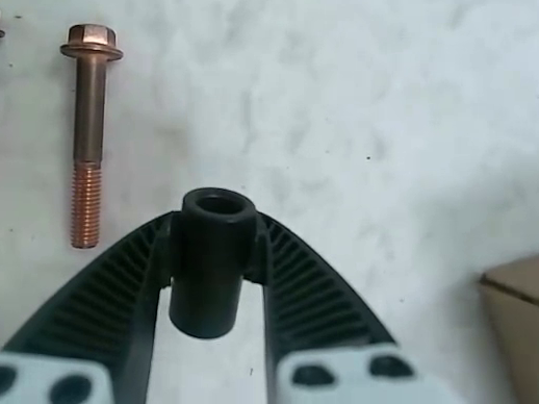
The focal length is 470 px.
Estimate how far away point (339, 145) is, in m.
0.16
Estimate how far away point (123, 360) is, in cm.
7.8
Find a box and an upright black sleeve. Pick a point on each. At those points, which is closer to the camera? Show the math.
Box: pixel (521, 321), depth ≈ 14.0 cm
Upright black sleeve: pixel (213, 263), depth ≈ 11.8 cm
Compare the depths: 11.8 < 14.0
Closer to the camera: upright black sleeve
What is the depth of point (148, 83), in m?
0.16
